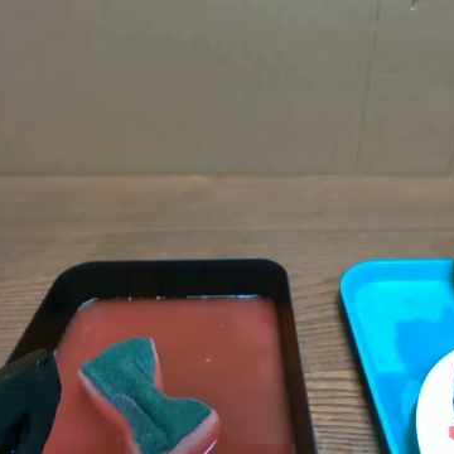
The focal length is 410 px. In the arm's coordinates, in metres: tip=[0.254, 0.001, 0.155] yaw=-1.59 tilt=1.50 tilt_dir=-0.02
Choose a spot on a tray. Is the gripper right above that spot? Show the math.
Tray: pixel (396, 329)
Spot straight below the gripper: below the image
Offset right in the image ≈ 0.116 m
Offset up in the image ≈ 0.182 m
Image right, in the arm's axes = (cos(yaw), sin(yaw)) = (cos(-1.59), sin(-1.59)) = (-0.019, -1.000)
Image up, in the arm's axes = (-sin(yaw), cos(yaw)) = (1.000, -0.019)
Move = offset right · image right + offset up · image up = 0.116 · (-0.019, -1.000) + 0.182 · (1.000, -0.019) = (0.180, -0.119) m
New position = tip + move = (0.254, 0.001) + (0.180, -0.119) = (0.434, -0.118) m
Distance to move = √(0.180² + (-0.119)²) = 0.216 m
Lined up (within 0.02 m)? 0.216 ≥ 0.02, so no
